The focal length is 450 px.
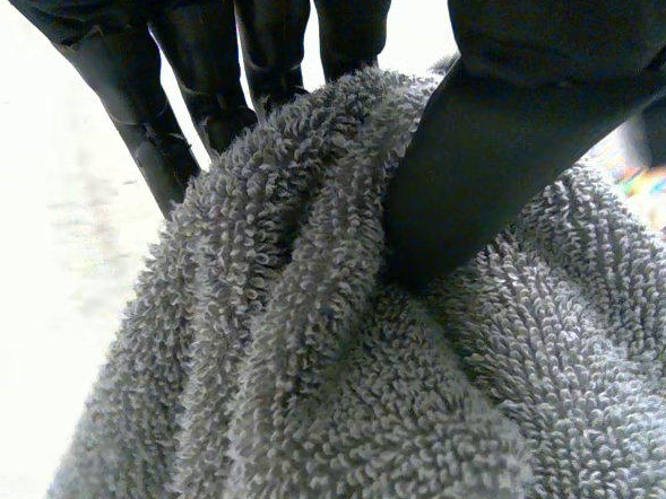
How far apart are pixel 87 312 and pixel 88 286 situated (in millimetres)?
37

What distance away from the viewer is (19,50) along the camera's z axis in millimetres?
607

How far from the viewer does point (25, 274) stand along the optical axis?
58.9 cm

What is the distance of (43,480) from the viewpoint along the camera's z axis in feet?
1.904

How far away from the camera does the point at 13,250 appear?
0.583 m

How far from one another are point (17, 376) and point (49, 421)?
74 millimetres

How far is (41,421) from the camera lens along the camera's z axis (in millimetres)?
584

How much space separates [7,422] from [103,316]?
0.171m

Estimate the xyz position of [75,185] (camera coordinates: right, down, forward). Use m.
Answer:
(-0.366, -0.091, 0.632)

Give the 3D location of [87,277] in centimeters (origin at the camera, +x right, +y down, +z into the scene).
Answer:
(-34.9, 4.0, 63.1)

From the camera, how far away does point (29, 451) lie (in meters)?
0.574

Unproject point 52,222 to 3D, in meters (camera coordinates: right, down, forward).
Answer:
(-0.387, -0.037, 0.612)

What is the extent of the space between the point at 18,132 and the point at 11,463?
1.425 feet

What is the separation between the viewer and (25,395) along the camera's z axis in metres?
0.577

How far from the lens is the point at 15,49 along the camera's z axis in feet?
1.980

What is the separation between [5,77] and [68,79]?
7.3 cm

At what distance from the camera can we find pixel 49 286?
603 mm

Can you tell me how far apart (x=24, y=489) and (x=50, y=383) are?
0.443 ft
